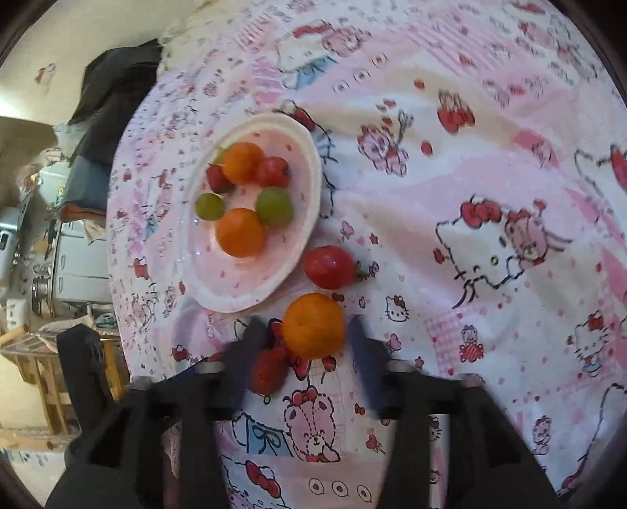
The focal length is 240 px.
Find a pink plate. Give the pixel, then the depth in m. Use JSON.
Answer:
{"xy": [313, 164], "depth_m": 0.172}

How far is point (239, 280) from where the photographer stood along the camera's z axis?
22.3 cm

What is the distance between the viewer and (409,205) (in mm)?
131

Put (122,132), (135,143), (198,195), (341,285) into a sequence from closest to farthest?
(341,285), (198,195), (135,143), (122,132)

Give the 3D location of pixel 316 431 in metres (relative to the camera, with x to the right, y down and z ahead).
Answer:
(0.009, 0.125, 0.144)

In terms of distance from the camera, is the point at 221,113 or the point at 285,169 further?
the point at 221,113

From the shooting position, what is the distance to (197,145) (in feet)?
0.943

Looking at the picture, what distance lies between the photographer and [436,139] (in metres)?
0.132

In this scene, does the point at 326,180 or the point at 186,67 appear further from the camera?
the point at 186,67

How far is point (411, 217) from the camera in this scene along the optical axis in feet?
0.423

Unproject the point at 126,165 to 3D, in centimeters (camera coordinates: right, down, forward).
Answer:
(-39.1, -21.1, 39.7)

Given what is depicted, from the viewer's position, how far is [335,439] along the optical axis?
132mm

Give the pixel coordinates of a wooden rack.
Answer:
(45, 386)

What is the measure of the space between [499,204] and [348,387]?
144mm

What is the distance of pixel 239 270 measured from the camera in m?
0.229

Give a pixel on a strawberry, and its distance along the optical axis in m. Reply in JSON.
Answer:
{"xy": [268, 369], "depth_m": 0.168}

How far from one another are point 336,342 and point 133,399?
0.355 ft

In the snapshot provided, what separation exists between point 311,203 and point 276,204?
1.27 inches

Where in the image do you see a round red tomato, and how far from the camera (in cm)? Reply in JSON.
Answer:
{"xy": [329, 266], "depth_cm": 15.0}

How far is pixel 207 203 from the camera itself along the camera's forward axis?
9.44 inches

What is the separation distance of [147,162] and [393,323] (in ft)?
1.658
